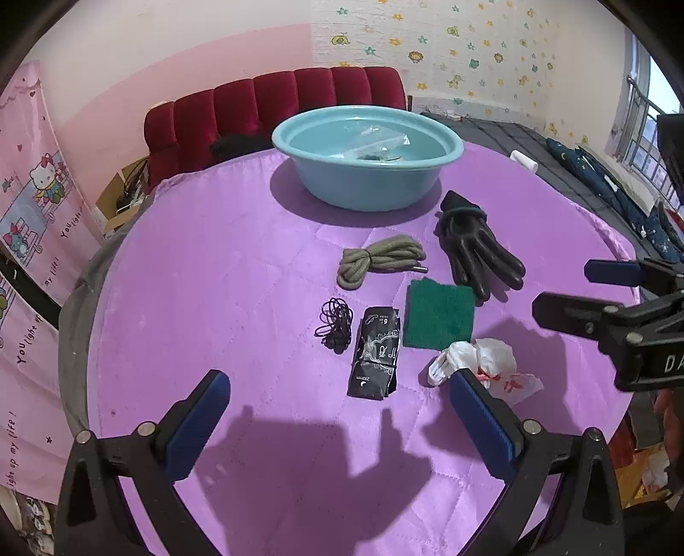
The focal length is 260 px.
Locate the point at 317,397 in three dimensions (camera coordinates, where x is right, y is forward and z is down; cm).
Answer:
(-1.6, 19.9, 8.1)

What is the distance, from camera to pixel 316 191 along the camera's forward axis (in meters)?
0.33

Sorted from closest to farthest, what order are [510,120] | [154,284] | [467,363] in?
[467,363], [154,284], [510,120]

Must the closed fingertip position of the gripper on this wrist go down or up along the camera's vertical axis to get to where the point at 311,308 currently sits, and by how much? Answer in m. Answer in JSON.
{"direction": "up", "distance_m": 0.023}

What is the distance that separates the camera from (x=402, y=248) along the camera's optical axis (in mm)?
258

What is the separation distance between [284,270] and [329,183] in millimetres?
115

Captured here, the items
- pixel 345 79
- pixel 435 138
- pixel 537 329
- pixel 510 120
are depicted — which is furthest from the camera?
pixel 510 120

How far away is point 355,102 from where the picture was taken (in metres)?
0.97

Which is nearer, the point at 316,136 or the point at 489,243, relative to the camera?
the point at 489,243

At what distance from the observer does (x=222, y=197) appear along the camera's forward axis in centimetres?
36.7

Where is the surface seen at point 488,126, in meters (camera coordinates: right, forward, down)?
(0.937, 1.179, -1.053)

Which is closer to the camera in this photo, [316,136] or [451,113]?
[316,136]

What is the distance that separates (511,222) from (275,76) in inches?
44.25

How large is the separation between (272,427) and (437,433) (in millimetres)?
130

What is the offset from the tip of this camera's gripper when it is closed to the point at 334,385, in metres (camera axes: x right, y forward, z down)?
(-0.002, 0.074, 0.038)

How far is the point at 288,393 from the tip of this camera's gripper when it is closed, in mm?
92

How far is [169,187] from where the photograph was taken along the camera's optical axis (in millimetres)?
393

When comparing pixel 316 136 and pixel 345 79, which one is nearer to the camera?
pixel 316 136

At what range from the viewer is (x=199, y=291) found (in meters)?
0.26

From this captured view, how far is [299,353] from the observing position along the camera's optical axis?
22.2 cm

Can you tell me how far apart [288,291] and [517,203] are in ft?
1.30

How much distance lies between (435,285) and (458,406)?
170 mm

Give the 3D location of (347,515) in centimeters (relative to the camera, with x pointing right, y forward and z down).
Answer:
(0.7, 14.3, 16.0)

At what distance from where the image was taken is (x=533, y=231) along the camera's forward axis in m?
0.31

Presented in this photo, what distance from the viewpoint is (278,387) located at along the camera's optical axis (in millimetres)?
204

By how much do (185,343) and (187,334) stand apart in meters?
0.01

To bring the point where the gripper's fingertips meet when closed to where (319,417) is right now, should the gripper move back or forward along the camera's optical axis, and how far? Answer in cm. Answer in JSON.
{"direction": "forward", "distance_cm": 5.9}
